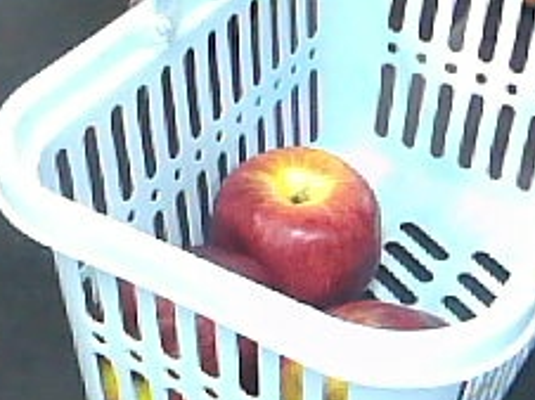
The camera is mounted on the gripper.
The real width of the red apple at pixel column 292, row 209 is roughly 0.076 m.
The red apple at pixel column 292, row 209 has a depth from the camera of 0.497 m.
